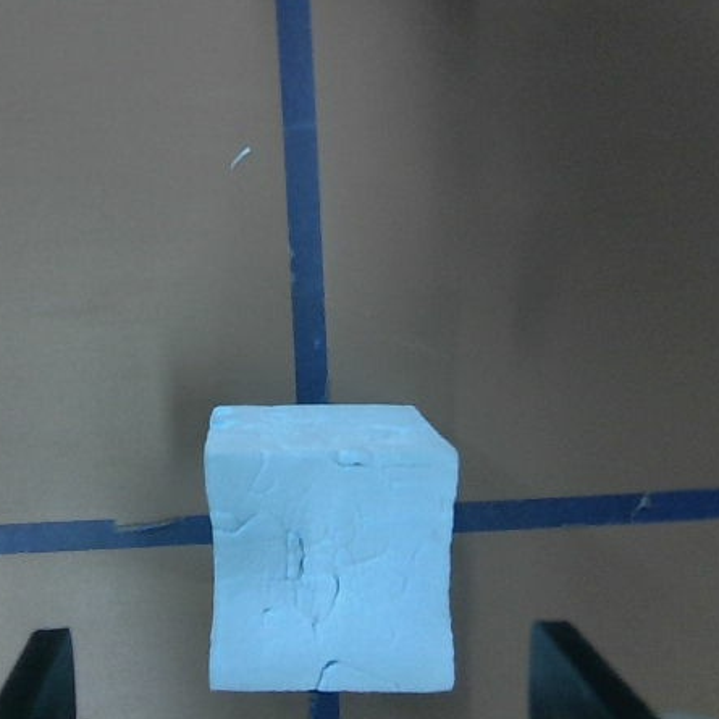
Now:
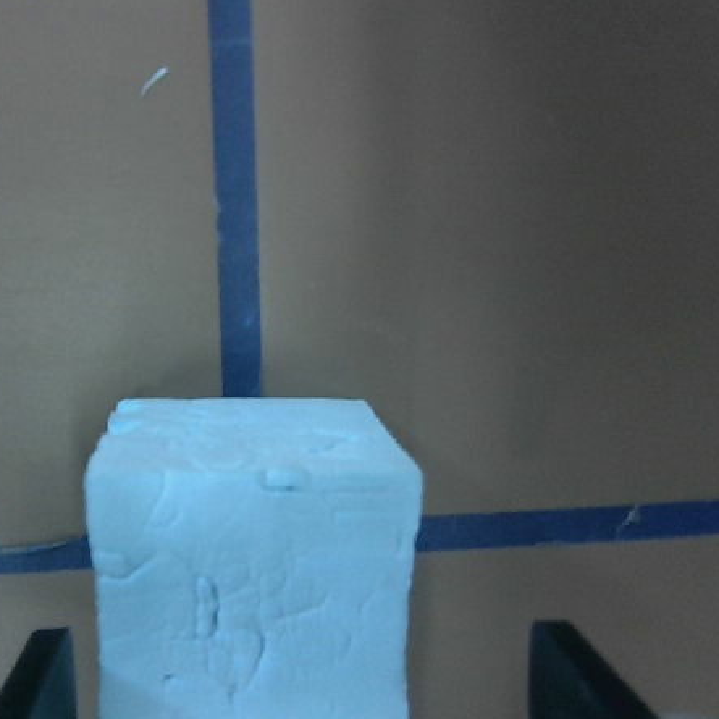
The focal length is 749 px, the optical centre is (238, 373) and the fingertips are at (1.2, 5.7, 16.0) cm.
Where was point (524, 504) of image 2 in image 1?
[549, 492]
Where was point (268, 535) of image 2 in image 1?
[341, 500]
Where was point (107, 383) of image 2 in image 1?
[204, 394]
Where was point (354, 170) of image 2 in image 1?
[401, 222]
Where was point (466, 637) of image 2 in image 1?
[503, 604]
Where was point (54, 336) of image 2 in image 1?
[162, 357]
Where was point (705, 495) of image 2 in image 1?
[709, 484]
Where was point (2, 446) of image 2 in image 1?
[121, 444]
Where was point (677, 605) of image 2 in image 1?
[688, 581]
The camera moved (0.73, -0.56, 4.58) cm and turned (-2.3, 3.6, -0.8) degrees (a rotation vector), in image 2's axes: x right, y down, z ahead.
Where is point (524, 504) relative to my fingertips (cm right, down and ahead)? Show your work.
Same point in image 1: (549, 492)
Lens distortion: small
Without the rotation = (549, 492) rotated by (2.3, -3.6, 0.8) degrees = (492, 463)
Parallax in y = 463 - 504 = -41 px
Pixels from centre = 463 - 373 = 90 px
Depth = (focal length · move down - pixels from centre · move ahead) / parallax = (749 · (-0.56) - 90 · 4.58) / (-41) = (-419.44 - 412.2) / (-41) = -831.64 / (-41) = 20.3 cm
Right of the camera = (x - centre x) · depth / focal length = (524 - 238) · 20.3 / 749 = 7.8 cm
Down from the camera = (y - centre y) · depth / focal length = (504 - 373) · 20.3 / 749 = 3.6 cm
Offset = (right, down, depth) - fingertips = (7.8, 3.6, 20.3) - (1.2, 5.7, 16.0) = (6.6, -2.1, 4.3) cm
Between the fingers? no
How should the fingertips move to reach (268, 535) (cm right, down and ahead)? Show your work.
Same point in image 1: (341, 500)
Lens distortion: small
Without the rotation = (341, 500) rotated by (2.3, -3.6, 0.8) degrees = (291, 470)
Parallax in y = 470 - 535 = -65 px
Pixels from centre = 470 - 373 = 97 px
Depth = (focal length · move down - pixels from centre · move ahead) / parallax = (749 · (-0.56) - 97 · 4.58) / (-65) = (-419.44 - 444.26) / (-65) = -863.7 / (-65) = 13.3 cm
Right of the camera = (x - centre x) · depth / focal length = (268 - 238) · 13.3 / 749 = 0.5 cm
Down from the camera = (y - centre y) · depth / focal length = (535 - 373) · 13.3 / 749 = 2.9 cm
Offset = (right, down, depth) - fingertips = (0.5, 2.9, 13.3) - (1.2, 5.7, 16.0) = (-0.7, -2.8, -2.7) cm
Between the fingers? no
